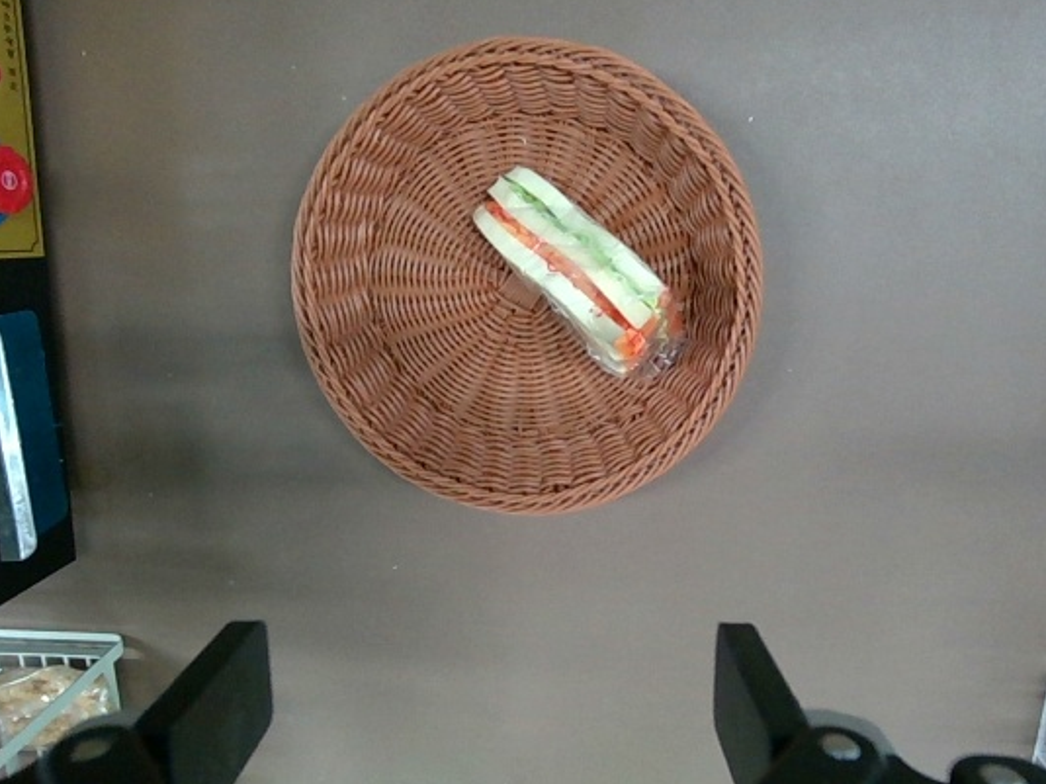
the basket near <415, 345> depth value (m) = 0.53
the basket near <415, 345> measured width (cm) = 29
